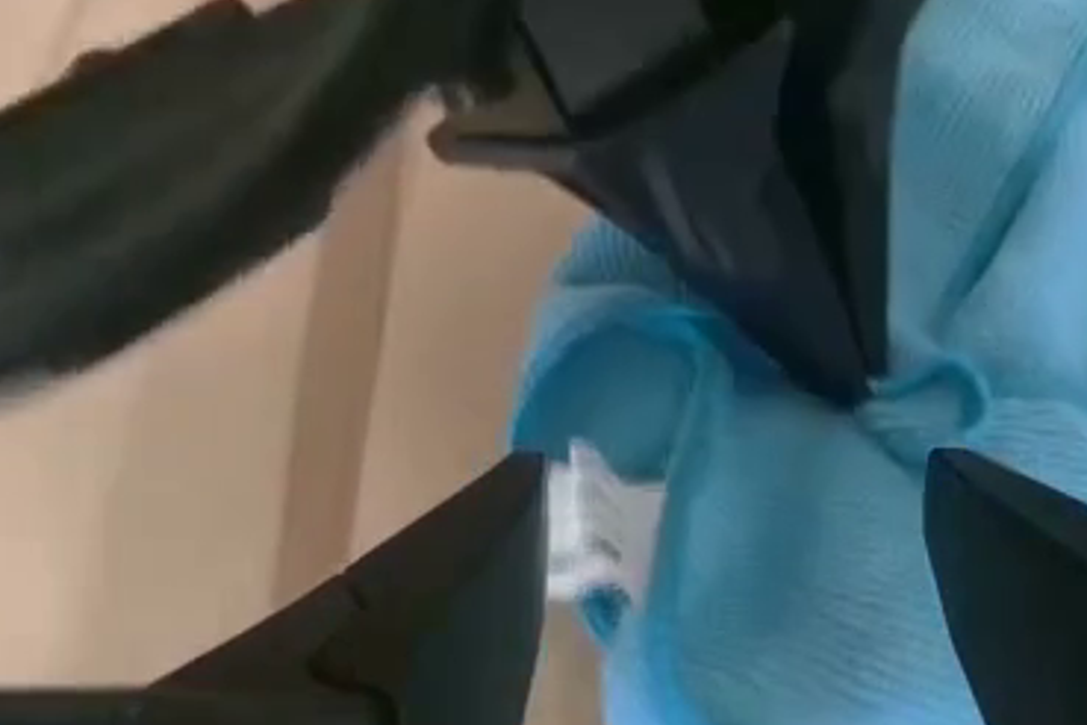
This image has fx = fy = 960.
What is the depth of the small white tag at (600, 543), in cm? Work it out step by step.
Real span ~ 1.9 cm
Endpoints: (597, 591), (607, 467)
Span in pixels = sqrt((607 - 597)**2 + (591 - 467)**2) = 124 px
Distance = focal length * real span / span in pixels = 960 * 1.9 / 124 = 14.7 cm
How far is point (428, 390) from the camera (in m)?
0.173
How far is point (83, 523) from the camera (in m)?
0.161
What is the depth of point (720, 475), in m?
0.157
